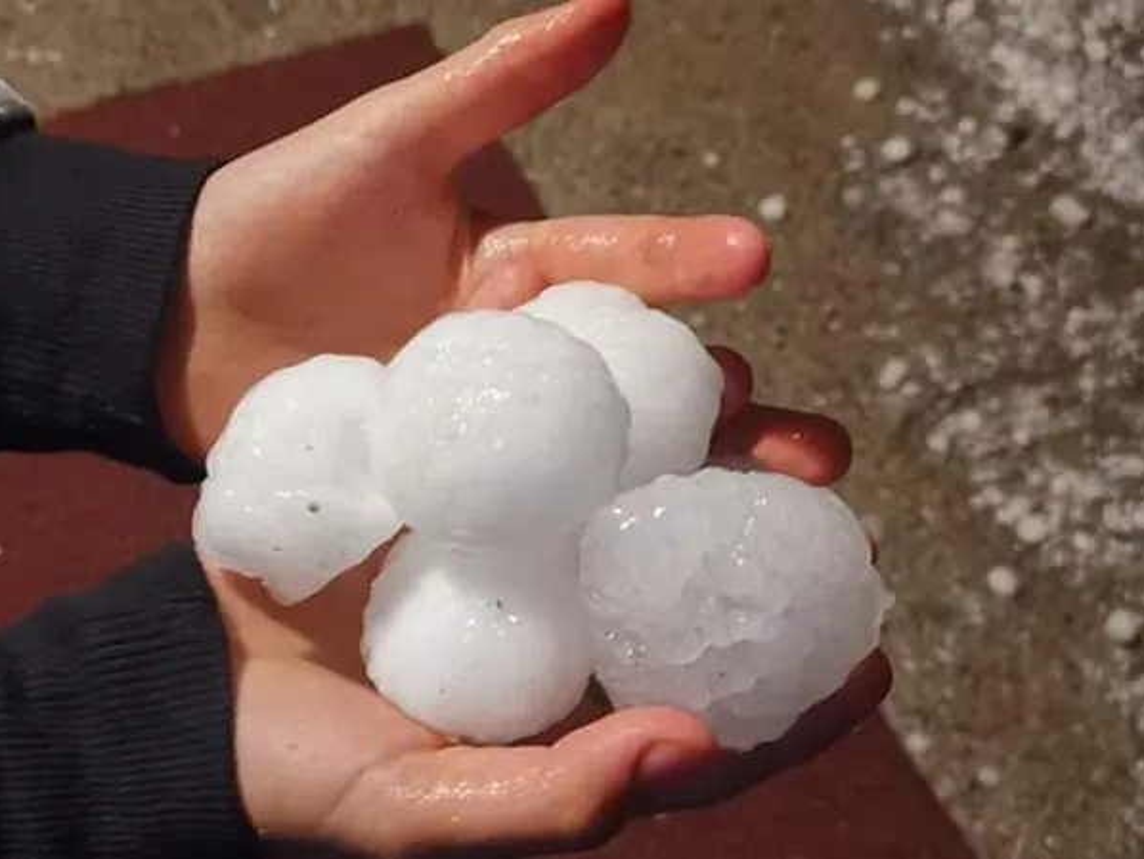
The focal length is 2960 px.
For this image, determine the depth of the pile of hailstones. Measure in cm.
Approximately 62.8 cm
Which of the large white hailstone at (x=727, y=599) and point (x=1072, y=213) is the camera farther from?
Point (x=1072, y=213)
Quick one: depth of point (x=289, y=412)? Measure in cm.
Approximately 65.2 cm
